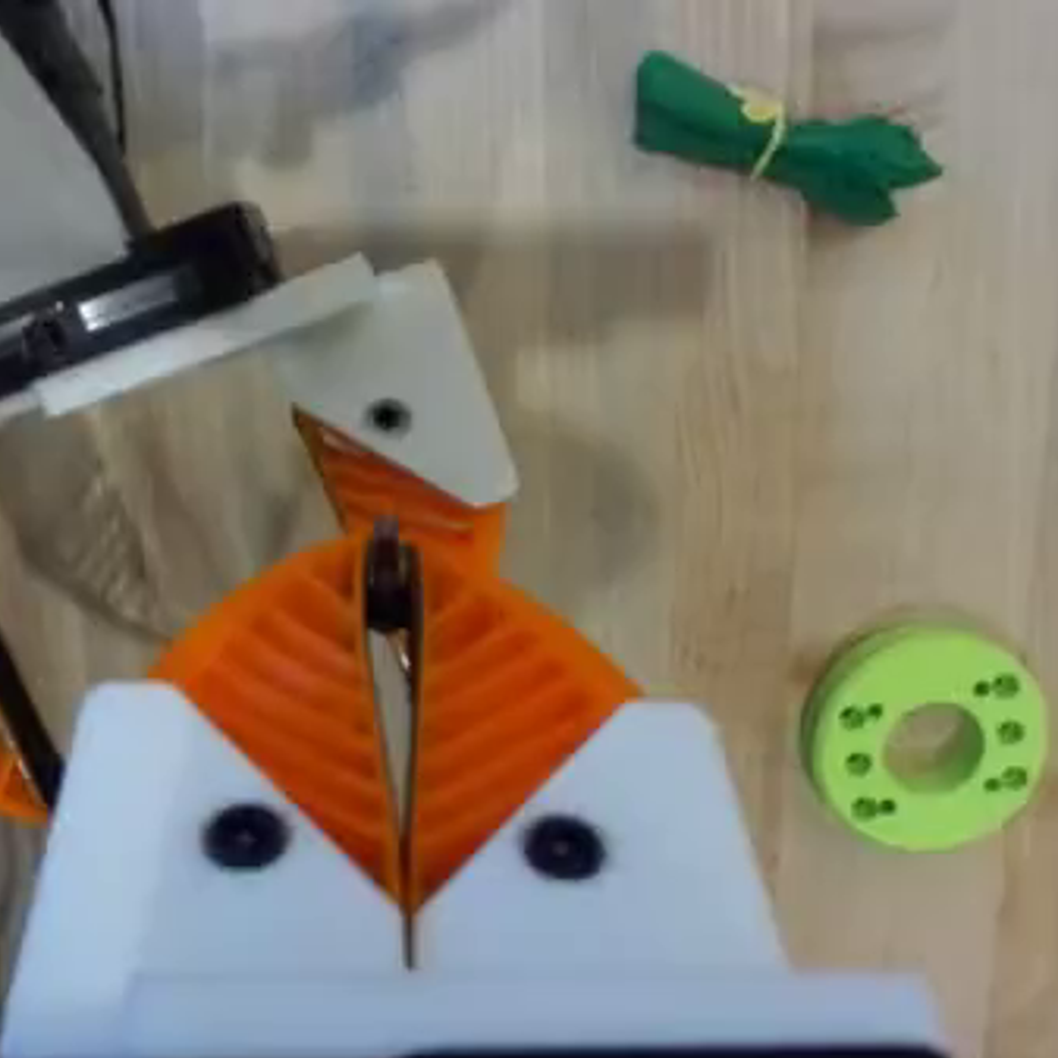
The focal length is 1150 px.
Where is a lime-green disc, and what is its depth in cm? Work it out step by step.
Pixel: (921, 663)
Edge pixels: (802, 737), (1047, 737)
Apparent size = 1047 - 802 = 245 px
Actual size: about 9.1 cm
Depth = focal length * actual size / apparent size = 1150 * 9.1 / 245 = 42.7 cm
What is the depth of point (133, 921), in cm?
13.0
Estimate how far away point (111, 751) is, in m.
0.154
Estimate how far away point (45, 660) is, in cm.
45.0
